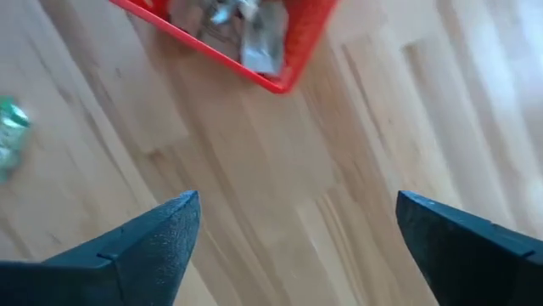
Please find the distance between the basket at x=308, y=26 and the gripper's fingertips. (Unit: centimeters) A rough figure will do. Digits only. 11
Estimate the left/right move needed to align the gripper with the pale green packet at x=13, y=119. (Unit: centimeters) A rough figure will do. left by 18
How far should I advance the hand so its fingertips are level with the pale green packet at x=13, y=119 (centimeters)? A rough figure will do. Digits only. 8
Up or down, going by the wrist camera, to point the end effector at the pale green packet at x=13, y=119? up
